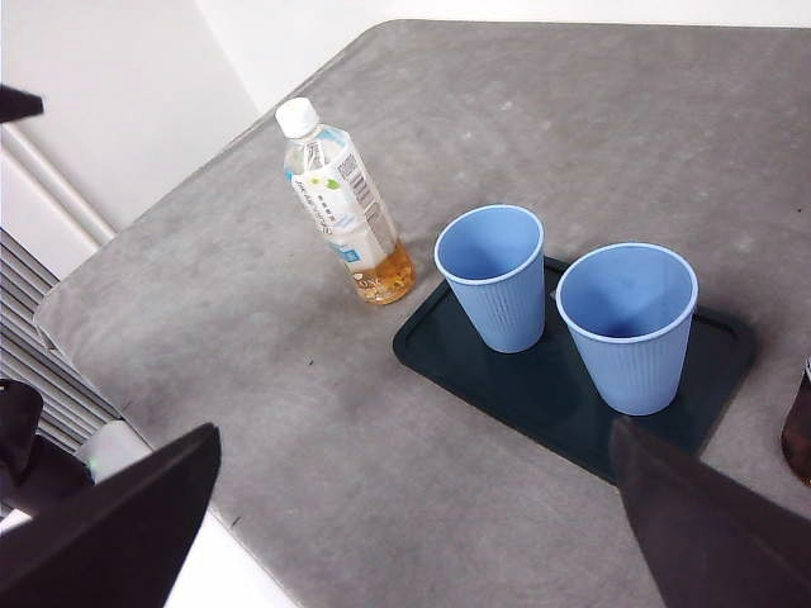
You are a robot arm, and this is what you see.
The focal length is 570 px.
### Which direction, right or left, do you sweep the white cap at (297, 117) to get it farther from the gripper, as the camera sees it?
Left

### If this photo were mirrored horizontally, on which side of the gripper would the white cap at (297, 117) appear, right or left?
Right

